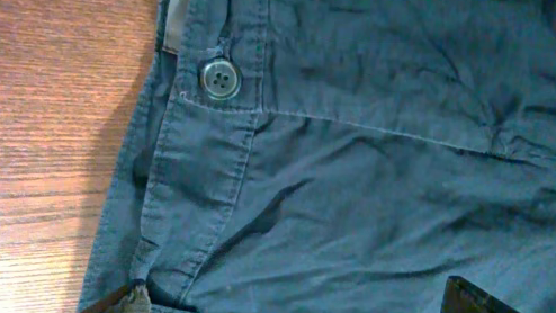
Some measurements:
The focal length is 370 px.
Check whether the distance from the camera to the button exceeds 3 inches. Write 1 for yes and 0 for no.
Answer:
1
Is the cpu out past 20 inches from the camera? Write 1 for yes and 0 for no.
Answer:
Not in frame.
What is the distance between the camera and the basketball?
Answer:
Basketball not visible.
